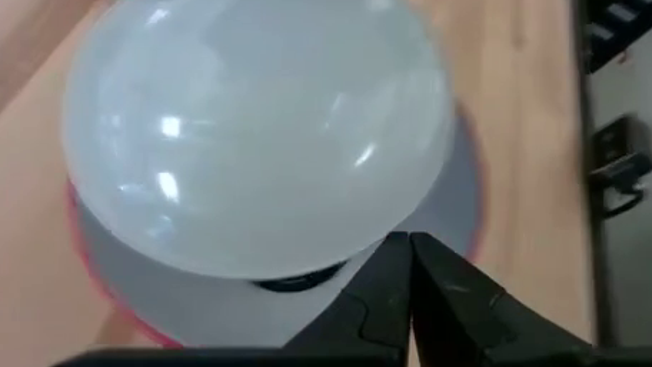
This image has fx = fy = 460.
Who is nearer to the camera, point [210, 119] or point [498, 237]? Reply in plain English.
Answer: Looking at point [210, 119] and point [498, 237], what sits nearer the lens is point [210, 119].
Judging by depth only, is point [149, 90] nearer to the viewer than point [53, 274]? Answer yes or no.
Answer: yes
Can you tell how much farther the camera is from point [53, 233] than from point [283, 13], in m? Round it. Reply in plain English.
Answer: The depth of point [53, 233] exceeds that of point [283, 13] by 0.12 m.
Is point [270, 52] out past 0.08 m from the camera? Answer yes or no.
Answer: yes
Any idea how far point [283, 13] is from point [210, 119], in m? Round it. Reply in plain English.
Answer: The vector from point [283, 13] to point [210, 119] has a length of 0.03 m.
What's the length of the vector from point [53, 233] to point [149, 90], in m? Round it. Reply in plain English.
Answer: Straight-line distance, point [53, 233] to point [149, 90]: 0.16 m.
